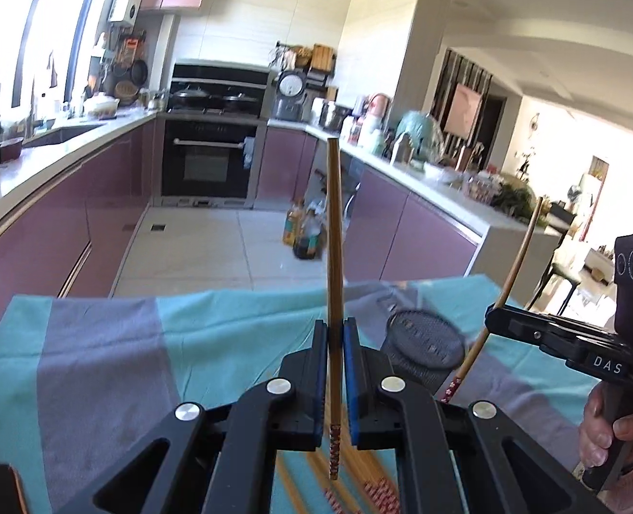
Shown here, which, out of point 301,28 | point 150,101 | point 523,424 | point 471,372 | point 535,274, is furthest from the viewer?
point 301,28

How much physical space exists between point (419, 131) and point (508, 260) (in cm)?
104.5

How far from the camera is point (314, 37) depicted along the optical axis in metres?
2.24

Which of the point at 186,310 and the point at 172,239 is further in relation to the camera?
the point at 172,239

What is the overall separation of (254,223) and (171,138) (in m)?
0.96

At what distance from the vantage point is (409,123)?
1610mm

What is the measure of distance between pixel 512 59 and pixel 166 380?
13.262 feet

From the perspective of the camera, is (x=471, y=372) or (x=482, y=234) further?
(x=482, y=234)

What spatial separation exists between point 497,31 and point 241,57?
2.35 metres

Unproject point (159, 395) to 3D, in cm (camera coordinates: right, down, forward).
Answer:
(-17.0, 14.8, 26.1)

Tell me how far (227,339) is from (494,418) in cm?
33.9

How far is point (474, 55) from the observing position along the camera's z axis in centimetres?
267.9

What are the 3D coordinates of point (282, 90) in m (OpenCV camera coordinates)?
(-0.318, -1.463, 2.301)

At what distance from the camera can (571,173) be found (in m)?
3.40

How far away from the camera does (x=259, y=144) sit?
86.86 inches

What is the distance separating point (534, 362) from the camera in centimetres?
41.6

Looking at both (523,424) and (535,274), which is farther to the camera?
(535,274)

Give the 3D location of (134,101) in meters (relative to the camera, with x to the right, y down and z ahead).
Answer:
(-1.557, -1.285, 1.886)

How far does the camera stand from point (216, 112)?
2.03m

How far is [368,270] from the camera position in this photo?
1434 mm

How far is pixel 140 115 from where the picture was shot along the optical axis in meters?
1.56

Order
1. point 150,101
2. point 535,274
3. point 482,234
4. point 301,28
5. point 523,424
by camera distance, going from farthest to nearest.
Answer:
point 301,28 → point 150,101 → point 535,274 → point 482,234 → point 523,424

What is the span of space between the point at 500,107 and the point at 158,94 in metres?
4.61
